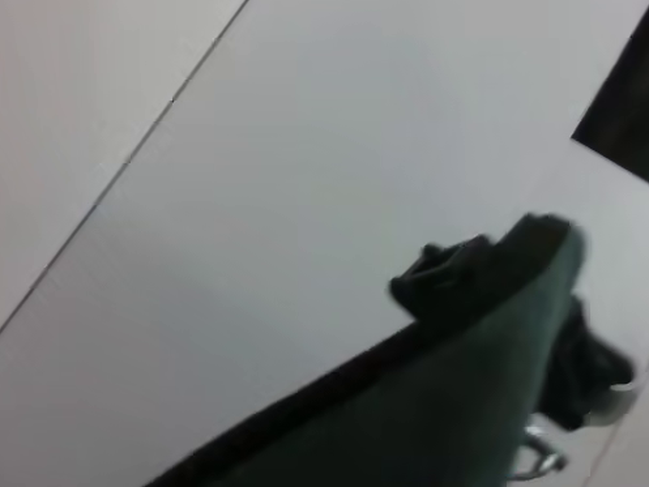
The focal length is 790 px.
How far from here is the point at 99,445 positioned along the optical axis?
2.436 feet

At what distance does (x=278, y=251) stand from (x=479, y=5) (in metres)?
0.358

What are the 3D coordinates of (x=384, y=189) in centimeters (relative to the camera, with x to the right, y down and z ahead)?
(6.3, -5.7, 84.6)

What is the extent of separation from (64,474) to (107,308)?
160mm

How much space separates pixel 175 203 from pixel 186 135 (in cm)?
7.3

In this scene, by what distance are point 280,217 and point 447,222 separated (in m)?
0.179

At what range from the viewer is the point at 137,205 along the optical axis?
0.796m

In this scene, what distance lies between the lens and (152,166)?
80.6 centimetres

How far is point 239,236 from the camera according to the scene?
2.654 ft

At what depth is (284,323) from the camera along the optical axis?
80.0 cm

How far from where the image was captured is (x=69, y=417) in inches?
29.26

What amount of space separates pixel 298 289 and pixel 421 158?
0.195 metres

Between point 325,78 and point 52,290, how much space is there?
35.7cm

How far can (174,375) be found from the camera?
30.28 inches

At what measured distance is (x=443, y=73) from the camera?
88.1 cm

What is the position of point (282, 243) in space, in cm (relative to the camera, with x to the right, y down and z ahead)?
(-4.3, 0.0, 81.6)

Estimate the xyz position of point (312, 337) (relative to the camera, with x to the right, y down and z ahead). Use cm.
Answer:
(-1.2, 9.6, 80.3)

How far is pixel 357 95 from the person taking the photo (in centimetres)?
85.9
